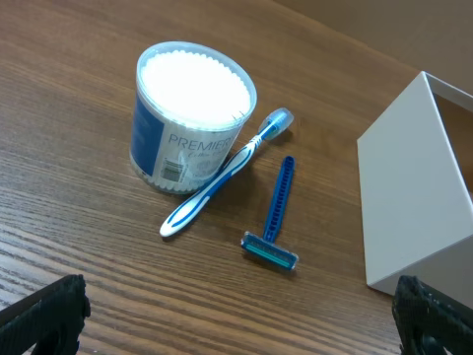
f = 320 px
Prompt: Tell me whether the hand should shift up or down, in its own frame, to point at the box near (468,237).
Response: Move the gripper down.

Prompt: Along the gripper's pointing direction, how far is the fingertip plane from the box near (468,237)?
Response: About 85 millimeters along the axis.

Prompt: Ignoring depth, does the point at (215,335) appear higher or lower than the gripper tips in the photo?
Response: In the photo, the point at (215,335) appears lower than the gripper tips.

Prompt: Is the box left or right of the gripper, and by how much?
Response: It's 137 millimeters right.

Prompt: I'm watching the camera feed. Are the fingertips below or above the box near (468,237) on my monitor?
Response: The fingertips appear below the box near (468,237) in the frame.

